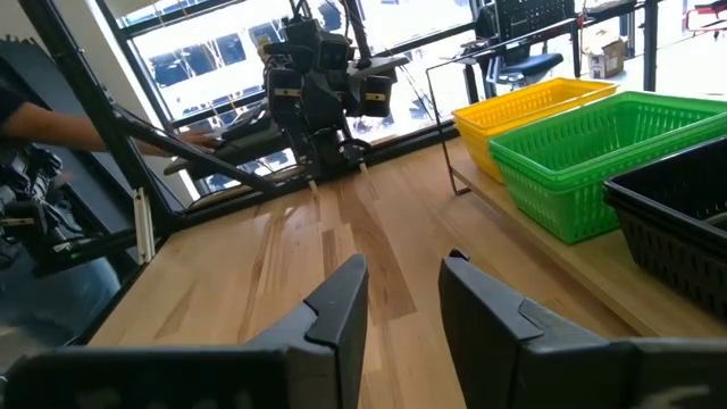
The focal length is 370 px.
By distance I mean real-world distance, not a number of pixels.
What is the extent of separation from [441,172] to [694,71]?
3.68 m

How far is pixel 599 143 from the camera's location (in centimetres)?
36.7

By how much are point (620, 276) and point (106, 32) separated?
3550 mm

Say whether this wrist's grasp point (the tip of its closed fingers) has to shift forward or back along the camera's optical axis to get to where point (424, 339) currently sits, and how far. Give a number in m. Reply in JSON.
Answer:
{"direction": "forward", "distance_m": 0.205}

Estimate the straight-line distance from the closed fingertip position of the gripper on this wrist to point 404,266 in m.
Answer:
0.31

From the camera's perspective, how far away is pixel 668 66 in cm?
311.2

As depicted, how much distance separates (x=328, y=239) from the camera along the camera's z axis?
527 millimetres

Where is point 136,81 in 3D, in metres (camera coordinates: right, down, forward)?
(-1.842, -0.992, 2.891)

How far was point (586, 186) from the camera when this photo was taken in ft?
0.85

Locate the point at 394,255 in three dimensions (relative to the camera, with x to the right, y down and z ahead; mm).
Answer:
(31, 58, 440)

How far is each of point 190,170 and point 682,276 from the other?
0.78 metres

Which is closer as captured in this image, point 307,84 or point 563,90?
point 563,90

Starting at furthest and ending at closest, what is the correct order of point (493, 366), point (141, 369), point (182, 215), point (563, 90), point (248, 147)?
point (248, 147), point (182, 215), point (563, 90), point (493, 366), point (141, 369)

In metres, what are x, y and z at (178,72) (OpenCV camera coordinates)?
(-1.539, -1.086, 2.956)

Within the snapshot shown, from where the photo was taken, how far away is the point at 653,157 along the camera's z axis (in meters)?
0.26

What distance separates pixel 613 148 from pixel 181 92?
3314 millimetres

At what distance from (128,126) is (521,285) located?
2.202ft

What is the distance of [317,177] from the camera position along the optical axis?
74.5 cm

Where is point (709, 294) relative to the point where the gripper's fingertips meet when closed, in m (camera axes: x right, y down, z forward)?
(0.175, 0.030, 0.090)

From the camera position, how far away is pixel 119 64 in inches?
109.45

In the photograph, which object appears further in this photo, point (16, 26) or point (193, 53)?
point (193, 53)

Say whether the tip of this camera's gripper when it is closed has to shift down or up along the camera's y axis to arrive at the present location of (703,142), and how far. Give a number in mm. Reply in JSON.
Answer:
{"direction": "up", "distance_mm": 61}

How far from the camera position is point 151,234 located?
669mm

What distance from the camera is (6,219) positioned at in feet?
2.10

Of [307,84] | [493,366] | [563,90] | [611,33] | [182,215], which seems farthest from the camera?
[611,33]

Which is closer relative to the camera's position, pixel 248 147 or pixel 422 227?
pixel 422 227

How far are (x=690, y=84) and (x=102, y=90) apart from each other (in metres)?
3.89
